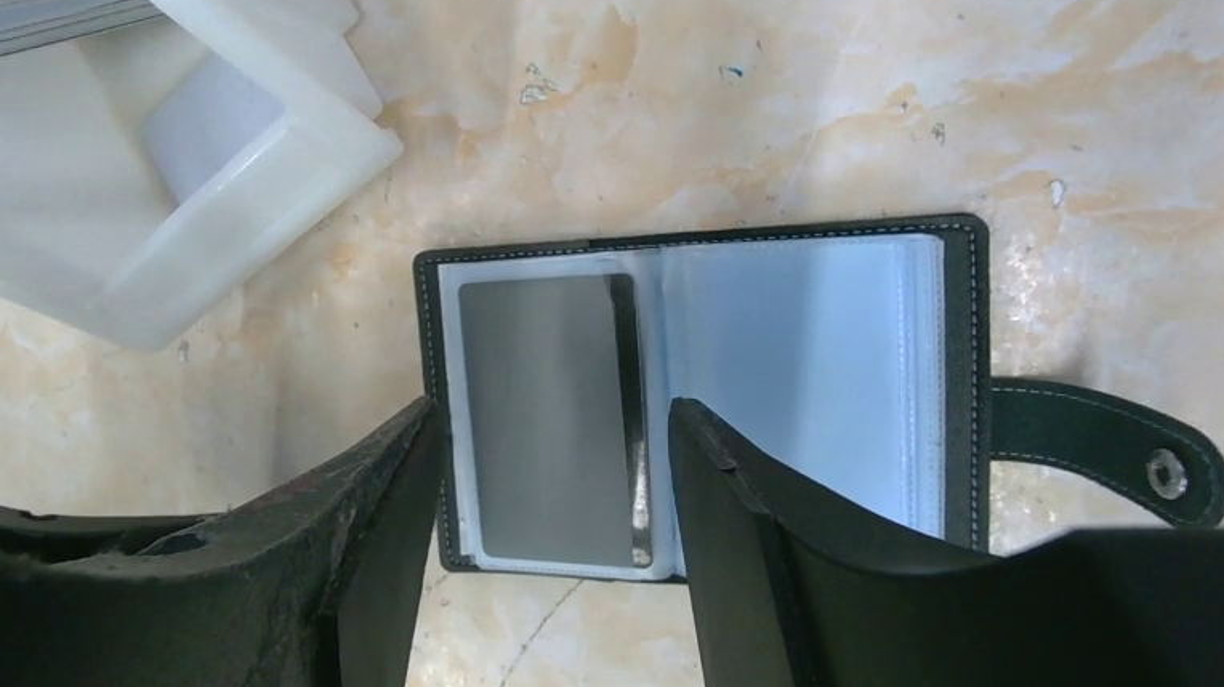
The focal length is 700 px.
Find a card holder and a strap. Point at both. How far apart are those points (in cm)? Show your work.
Card holder: at (809, 325), depth ≈ 18.3 cm
Strap: at (1064, 428), depth ≈ 16.7 cm
Offset in the image plane ≈ 6.2 cm
Depth offset = 18.3 - 16.7 = 1.6 cm
Distance = sqrt(offset in the image plane^2 + depth offset^2) = sqrt(6.2^2 + 1.6^2) = 6.4 cm
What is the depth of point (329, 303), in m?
0.24
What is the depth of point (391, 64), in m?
0.22
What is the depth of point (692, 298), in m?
0.19
